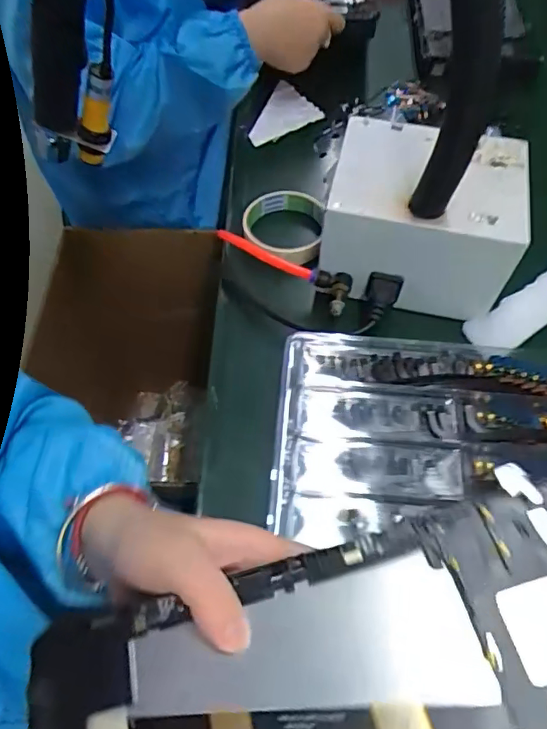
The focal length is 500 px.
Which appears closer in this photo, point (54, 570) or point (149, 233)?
point (54, 570)

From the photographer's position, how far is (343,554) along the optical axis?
0.706ft

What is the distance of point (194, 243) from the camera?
0.81 m

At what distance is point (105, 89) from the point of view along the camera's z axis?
0.32 metres

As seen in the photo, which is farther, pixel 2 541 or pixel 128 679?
pixel 2 541

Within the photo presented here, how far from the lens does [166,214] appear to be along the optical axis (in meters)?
0.79

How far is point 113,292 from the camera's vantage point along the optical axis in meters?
0.92

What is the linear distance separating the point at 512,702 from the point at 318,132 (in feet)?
1.93

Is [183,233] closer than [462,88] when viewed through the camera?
No

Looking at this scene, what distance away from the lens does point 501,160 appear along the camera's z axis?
428mm

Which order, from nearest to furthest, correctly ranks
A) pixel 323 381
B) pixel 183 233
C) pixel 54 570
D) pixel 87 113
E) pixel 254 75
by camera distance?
pixel 54 570, pixel 87 113, pixel 323 381, pixel 254 75, pixel 183 233

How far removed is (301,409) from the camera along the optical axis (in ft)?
1.29

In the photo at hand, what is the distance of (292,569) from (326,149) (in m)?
0.51

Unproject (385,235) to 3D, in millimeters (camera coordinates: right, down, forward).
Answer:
(90, -103, 405)

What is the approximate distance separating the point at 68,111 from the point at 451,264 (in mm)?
306

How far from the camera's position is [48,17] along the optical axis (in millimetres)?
292

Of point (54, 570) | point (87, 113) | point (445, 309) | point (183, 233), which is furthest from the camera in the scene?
point (183, 233)

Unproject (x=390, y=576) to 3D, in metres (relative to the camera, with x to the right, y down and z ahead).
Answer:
(0.049, 0.088, 0.209)

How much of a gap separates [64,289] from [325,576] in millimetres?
854

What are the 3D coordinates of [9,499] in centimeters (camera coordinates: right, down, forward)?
(-16.1, 8.2, 30.7)

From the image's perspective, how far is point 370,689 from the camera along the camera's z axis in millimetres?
190

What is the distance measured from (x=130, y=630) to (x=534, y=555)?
17.1 centimetres

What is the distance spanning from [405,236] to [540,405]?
0.557ft
